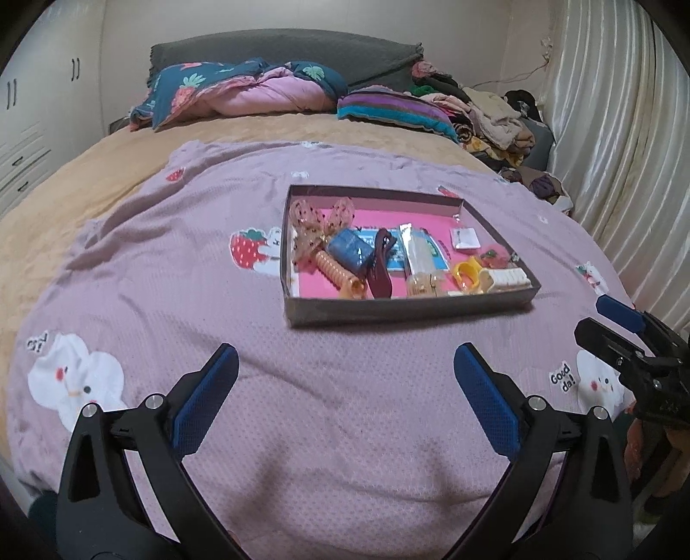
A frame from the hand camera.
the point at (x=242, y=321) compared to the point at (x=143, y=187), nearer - The point at (x=242, y=321)
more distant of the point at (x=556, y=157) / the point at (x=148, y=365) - The point at (x=556, y=157)
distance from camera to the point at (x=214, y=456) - 13.5 cm
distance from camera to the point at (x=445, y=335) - 24.3 cm
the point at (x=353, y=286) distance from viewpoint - 25.1 cm
